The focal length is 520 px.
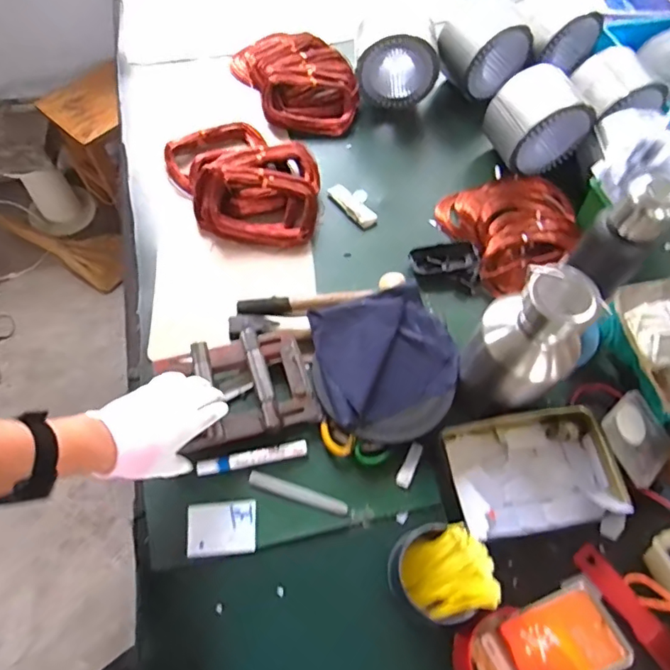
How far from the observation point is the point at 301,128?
998 millimetres

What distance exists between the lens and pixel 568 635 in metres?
0.536

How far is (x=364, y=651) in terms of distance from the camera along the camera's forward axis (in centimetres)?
62.2

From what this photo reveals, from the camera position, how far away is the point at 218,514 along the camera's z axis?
2.145 ft

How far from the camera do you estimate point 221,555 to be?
629 mm

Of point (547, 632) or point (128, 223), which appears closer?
point (547, 632)

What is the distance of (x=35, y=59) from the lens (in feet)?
5.977

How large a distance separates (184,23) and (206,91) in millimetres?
263

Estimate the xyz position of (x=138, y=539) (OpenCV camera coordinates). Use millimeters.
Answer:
(-241, 251, 635)

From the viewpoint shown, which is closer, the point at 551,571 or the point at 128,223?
the point at 551,571

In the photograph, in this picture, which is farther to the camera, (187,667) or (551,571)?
(551,571)

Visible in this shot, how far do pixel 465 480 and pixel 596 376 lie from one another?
28.6 cm

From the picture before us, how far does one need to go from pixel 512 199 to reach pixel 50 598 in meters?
1.384

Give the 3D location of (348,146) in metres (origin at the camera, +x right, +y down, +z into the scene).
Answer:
(0.027, -0.369, 1.015)

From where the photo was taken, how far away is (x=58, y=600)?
4.164 ft

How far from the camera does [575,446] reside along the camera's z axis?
2.349 feet

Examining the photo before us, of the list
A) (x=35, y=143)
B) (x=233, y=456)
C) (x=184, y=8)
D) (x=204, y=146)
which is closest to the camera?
(x=233, y=456)

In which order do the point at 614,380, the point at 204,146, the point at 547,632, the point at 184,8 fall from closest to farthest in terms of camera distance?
the point at 547,632, the point at 614,380, the point at 204,146, the point at 184,8

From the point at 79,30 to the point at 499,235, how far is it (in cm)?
171.2

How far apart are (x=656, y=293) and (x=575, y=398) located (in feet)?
0.654

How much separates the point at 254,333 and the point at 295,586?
1.074 feet

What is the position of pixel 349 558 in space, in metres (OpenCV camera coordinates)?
(0.018, 0.278, 0.645)

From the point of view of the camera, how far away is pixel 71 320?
1.587m
